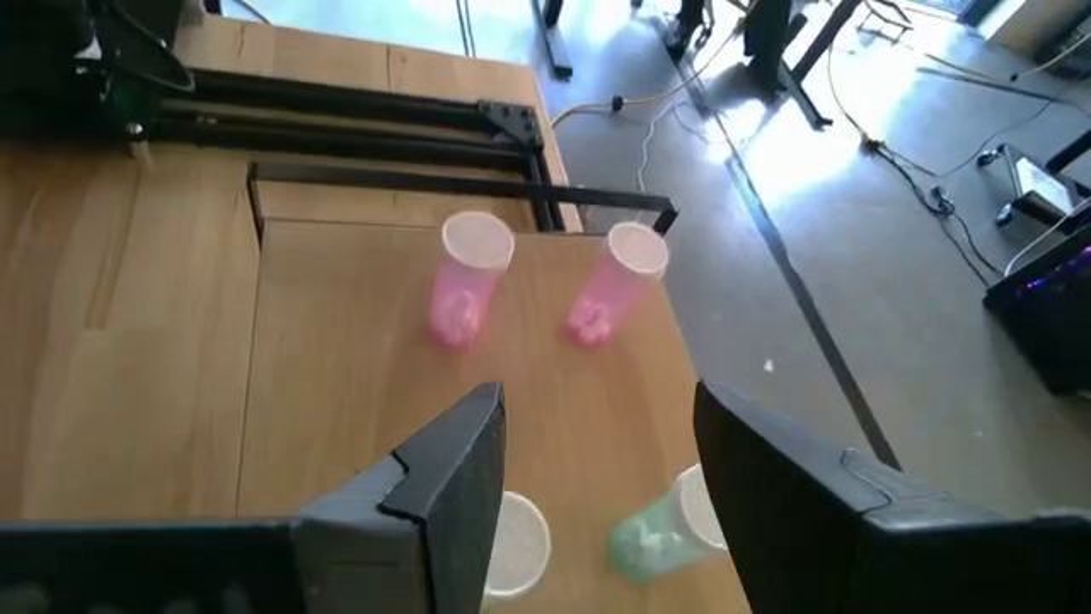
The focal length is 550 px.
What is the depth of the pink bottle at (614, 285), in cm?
22.4
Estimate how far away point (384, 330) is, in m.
0.234
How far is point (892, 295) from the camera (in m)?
2.050
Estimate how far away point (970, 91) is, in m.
3.552
